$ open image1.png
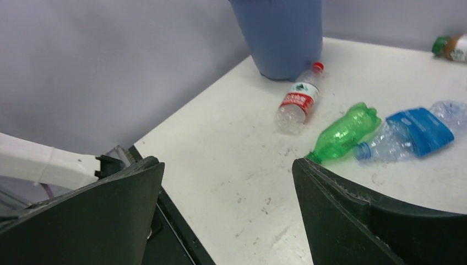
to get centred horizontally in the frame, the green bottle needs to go left.
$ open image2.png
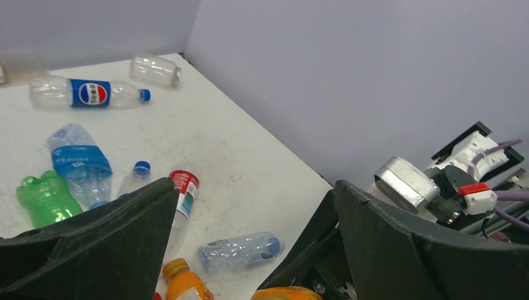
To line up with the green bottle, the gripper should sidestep left.
